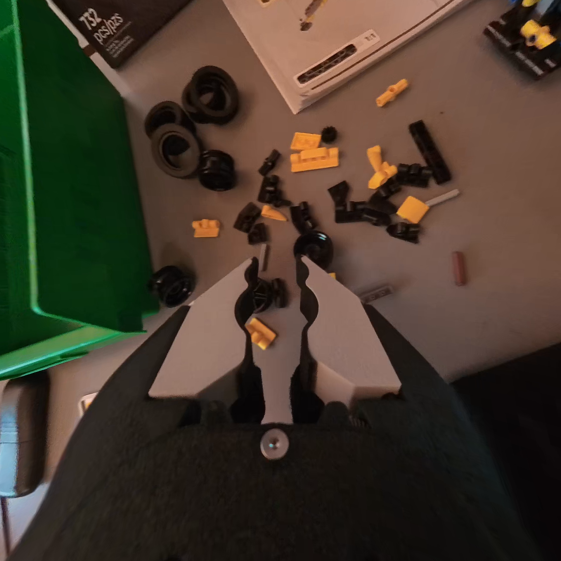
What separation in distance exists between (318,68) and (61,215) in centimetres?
23.6

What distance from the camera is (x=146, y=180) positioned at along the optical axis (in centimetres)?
24.7

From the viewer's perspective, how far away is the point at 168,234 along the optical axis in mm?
231

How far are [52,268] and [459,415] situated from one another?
7.50 inches

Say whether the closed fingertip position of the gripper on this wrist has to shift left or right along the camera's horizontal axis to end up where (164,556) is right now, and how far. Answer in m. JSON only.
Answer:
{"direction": "left", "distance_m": 0.018}

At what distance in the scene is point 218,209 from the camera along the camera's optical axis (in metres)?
0.222

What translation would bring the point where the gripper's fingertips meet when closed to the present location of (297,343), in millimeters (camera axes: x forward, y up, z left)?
(34, -64, -14)

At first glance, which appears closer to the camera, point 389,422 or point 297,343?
point 389,422

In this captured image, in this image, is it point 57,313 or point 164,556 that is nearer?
point 164,556

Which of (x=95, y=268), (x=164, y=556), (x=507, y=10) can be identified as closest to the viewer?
(x=164, y=556)

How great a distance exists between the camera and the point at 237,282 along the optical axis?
0.352 ft

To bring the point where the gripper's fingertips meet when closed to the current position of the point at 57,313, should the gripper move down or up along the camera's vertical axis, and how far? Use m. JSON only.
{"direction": "down", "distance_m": 0.032}

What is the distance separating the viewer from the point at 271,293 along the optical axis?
0.192 m

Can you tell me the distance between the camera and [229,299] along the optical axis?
0.097m

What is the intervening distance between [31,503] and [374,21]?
1.770ft

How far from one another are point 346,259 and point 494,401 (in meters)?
0.124

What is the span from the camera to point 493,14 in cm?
18.8

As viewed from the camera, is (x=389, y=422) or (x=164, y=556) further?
(x=389, y=422)

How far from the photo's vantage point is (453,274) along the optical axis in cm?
16.8

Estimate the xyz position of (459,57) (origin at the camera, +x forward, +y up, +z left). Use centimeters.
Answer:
(19.0, 17.9, -14.4)

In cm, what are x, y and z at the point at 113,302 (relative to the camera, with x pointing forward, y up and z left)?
(16.7, -1.6, 11.8)

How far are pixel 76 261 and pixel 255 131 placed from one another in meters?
0.184

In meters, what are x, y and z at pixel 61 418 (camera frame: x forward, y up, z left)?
(0.227, -0.134, 0.212)

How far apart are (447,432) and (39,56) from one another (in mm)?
310

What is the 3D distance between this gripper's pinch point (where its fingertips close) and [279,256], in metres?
0.049

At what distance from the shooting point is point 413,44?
20.0 cm

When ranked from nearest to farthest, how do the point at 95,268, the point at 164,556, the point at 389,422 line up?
the point at 164,556 < the point at 389,422 < the point at 95,268
